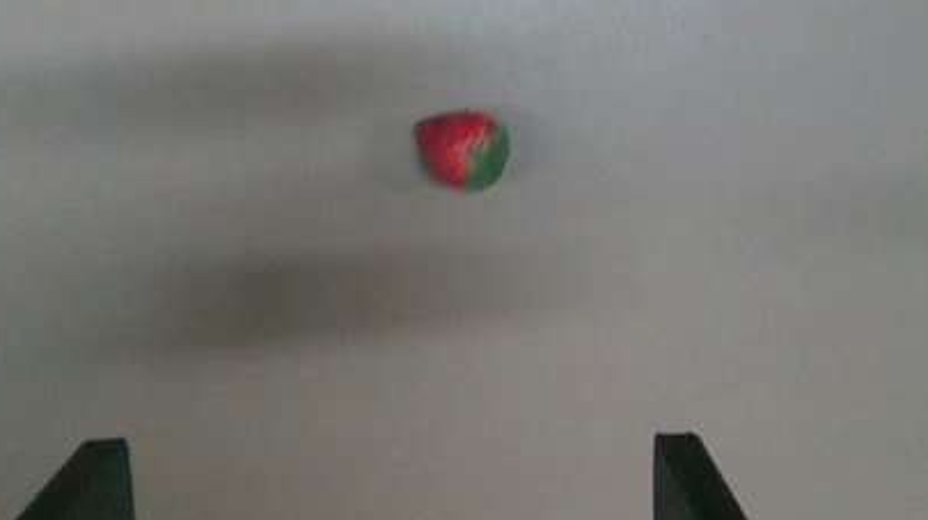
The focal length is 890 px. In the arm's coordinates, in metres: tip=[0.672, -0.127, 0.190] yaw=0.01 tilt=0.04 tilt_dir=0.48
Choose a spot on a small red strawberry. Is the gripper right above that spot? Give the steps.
Small red strawberry: at (464, 143)
Where the gripper would land: (403, 228)
Gap right in the picture ≈ 0.023 m
Gap up in the picture ≈ 0.037 m
Picture right, in the arm's axes = (cos(yaw), sin(yaw)) = (cos(0.01), sin(0.01)) = (1.000, 0.010)
Picture up, in the arm's axes = (-sin(yaw), cos(yaw)) = (-0.010, 1.000)
Move = gap right × picture right + gap up × picture up = 0.023 × (1.000, 0.010) + 0.037 × (-0.010, 1.000) = (0.023, 0.037) m
Target = tip + move = (0.672, -0.127) + (0.023, 0.037) = (0.695, -0.090) m
Length of the move = √(0.023² + 0.037²) = 0.044 m
Lined up (within 0.02 m)? 0.044 ≥ 0.02, so no
